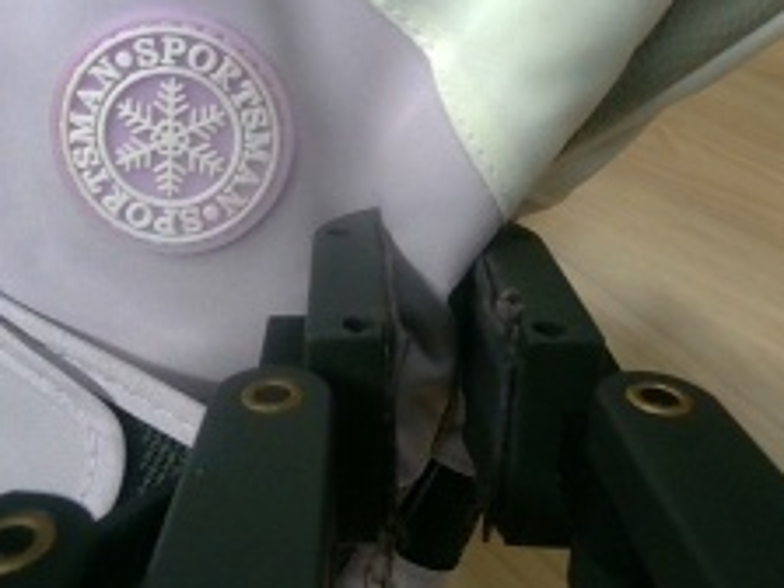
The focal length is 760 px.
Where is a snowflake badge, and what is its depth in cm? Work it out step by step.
Pixel: (173, 134)
Opposite edges: (173, 19), (173, 243)
Apparent span = 243 - 19 = 224 px
Real span ≈ 2.8 cm
Depth = focal length · real span / apparent span = 760 · 2.8 / 224 = 9.5 cm
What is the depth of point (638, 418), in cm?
6.8
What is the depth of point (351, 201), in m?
0.102
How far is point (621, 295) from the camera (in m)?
0.275
